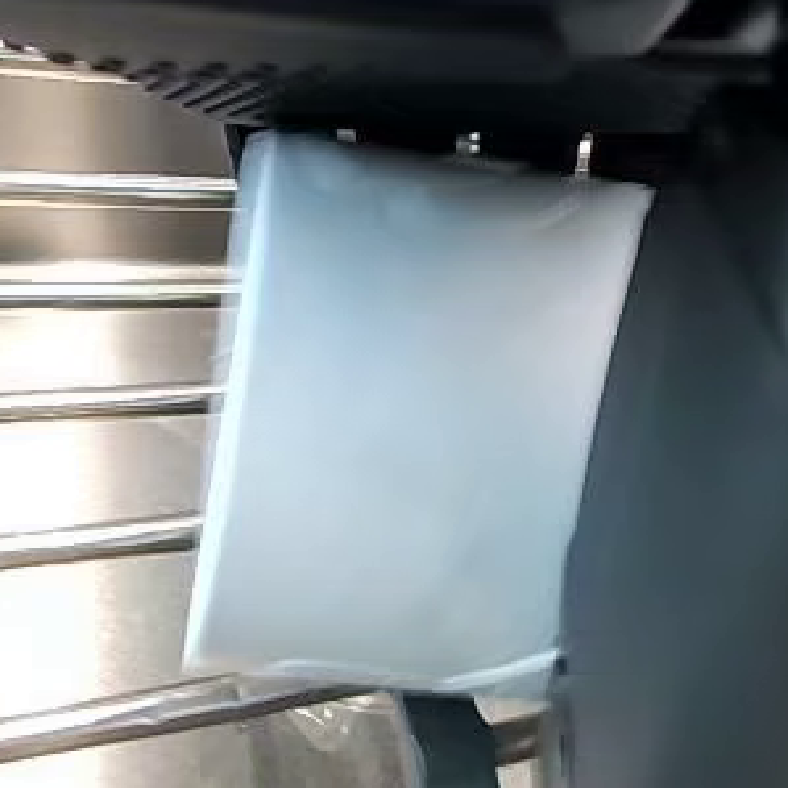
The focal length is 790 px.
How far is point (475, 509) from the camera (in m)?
0.074
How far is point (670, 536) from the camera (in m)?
0.059
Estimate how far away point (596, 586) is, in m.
0.070
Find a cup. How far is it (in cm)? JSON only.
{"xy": [412, 404], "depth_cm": 7.3}
